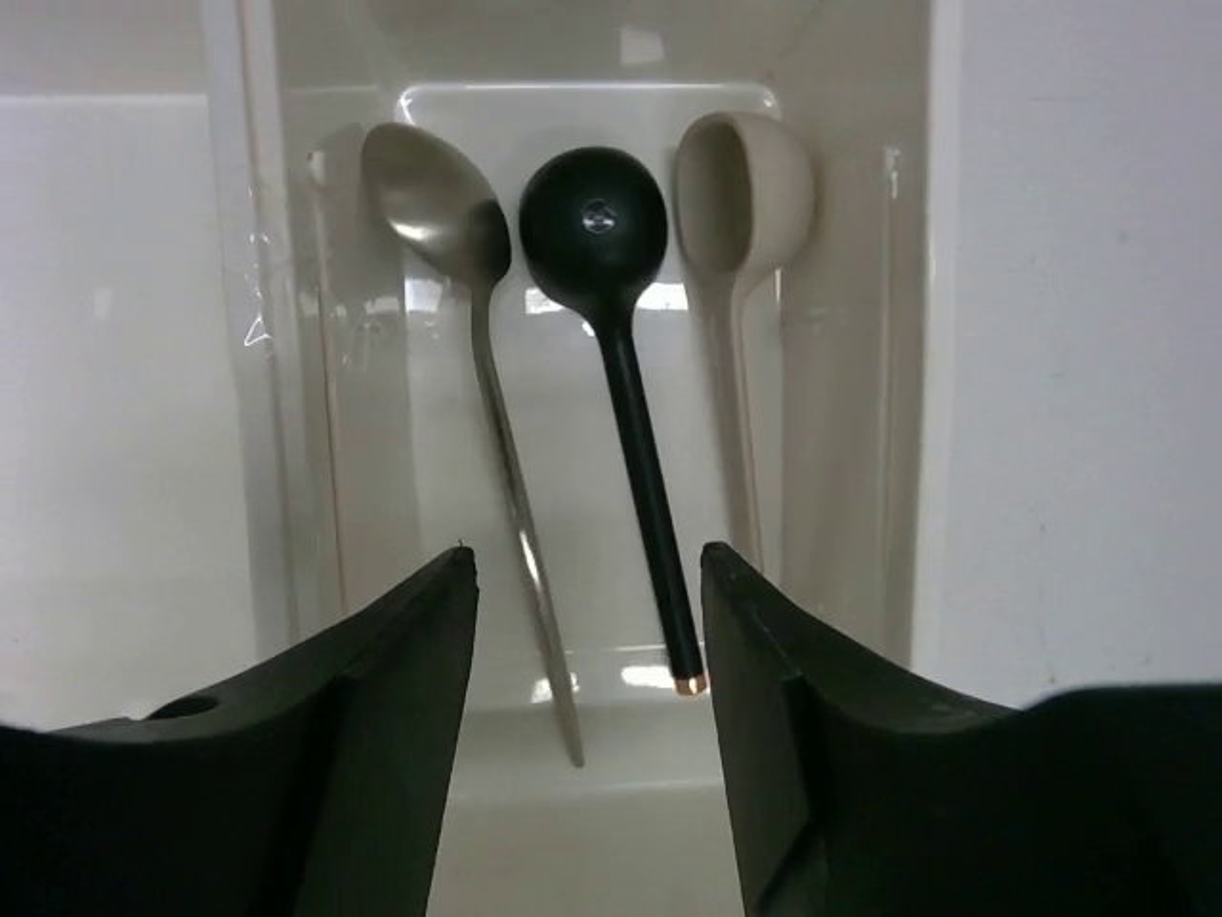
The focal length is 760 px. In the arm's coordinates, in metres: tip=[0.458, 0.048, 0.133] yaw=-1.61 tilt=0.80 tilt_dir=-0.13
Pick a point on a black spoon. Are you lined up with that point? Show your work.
Black spoon: at (592, 220)
Spot straight below the gripper: (575, 500)
Gap right in the image ≈ 0.006 m
Gap up in the image ≈ 0.082 m
Image right, in the arm's axes = (cos(yaw), sin(yaw)) = (cos(-1.61), sin(-1.61)) = (-0.039, -0.999)
Image up, in the arm's axes = (-sin(yaw), cos(yaw)) = (0.999, -0.039)
Move = gap right × image right + gap up × image up = 0.006 × (-0.039, -0.999) + 0.082 × (0.999, -0.039) = (0.082, -0.009) m
Goal = tip + move = (0.458, 0.048) + (0.082, -0.009) = (0.540, 0.039) m
Length of the move = √(0.082² + (-0.009)²) = 0.082 m
Lined up (within 0.02 m)? 0.082 ≥ 0.02, so no
